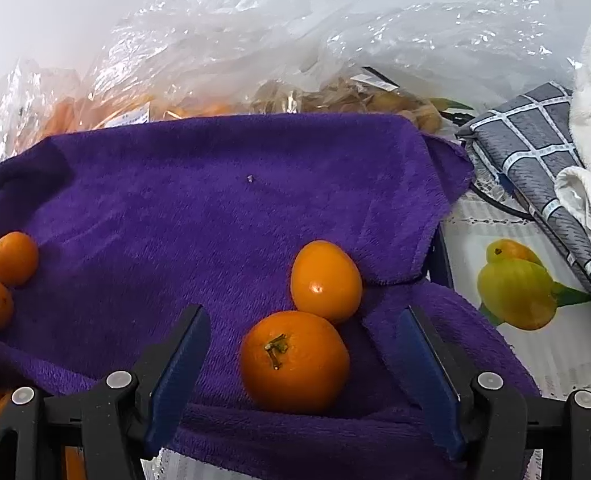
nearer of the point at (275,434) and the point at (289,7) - the point at (275,434)
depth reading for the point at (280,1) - 235 millimetres
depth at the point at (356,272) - 151 millimetres
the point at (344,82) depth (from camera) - 252 millimetres
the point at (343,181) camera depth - 231 millimetres
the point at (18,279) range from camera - 180 millimetres
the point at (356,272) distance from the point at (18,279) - 215 millimetres
